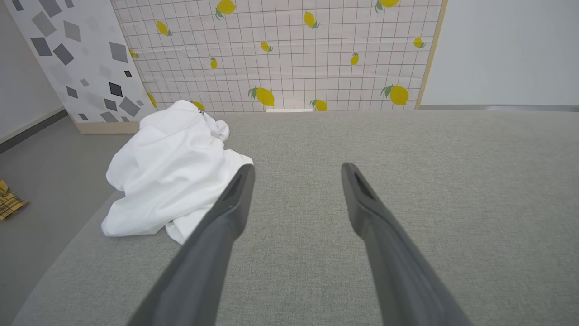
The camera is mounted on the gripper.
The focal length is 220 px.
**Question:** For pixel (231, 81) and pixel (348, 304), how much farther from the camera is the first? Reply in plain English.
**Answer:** The additional distance from the camera to pixel (231, 81), beyond pixel (348, 304), is 0.769 meters.

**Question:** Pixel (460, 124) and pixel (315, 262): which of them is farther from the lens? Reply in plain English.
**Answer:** Of the two, pixel (460, 124) and pixel (315, 262), the farther is pixel (460, 124).

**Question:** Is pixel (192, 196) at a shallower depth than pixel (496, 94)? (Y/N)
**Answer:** Y

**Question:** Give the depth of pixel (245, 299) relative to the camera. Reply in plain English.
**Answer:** In this image, the depth of pixel (245, 299) is roughly 0.199 meters.

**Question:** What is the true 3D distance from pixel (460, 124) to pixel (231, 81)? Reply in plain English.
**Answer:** Pixel (231, 81) lies at a distance from pixel (460, 124) of about 0.838 meters.

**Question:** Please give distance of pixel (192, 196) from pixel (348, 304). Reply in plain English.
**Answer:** A straight line from pixel (192, 196) to pixel (348, 304) would be 0.193 meters long.

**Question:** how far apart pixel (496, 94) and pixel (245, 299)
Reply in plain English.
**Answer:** A string stretched from pixel (496, 94) to pixel (245, 299) would measure 1.433 meters.

